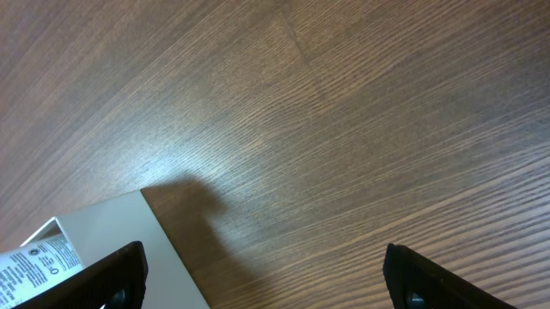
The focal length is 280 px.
tool-frame up/down offset to the white Pantene tube seen at (43, 263) = down 11.8 cm
forward reach from the fingertips to the white Pantene tube seen at (43, 263) = 10.9 cm
fingertip-to-white Pantene tube seen at (43, 263) lateral offset = left 20.3 cm
